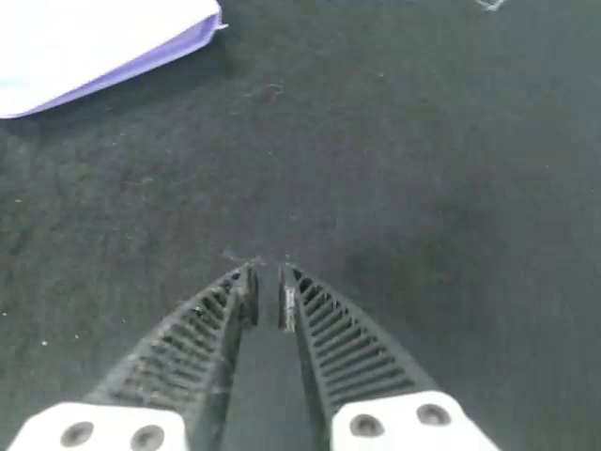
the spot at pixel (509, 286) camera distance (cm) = 23.4
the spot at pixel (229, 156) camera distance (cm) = 22.4
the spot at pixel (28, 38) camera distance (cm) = 21.5
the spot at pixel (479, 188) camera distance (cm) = 24.5
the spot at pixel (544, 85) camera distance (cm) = 27.0
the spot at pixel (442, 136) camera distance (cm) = 24.9
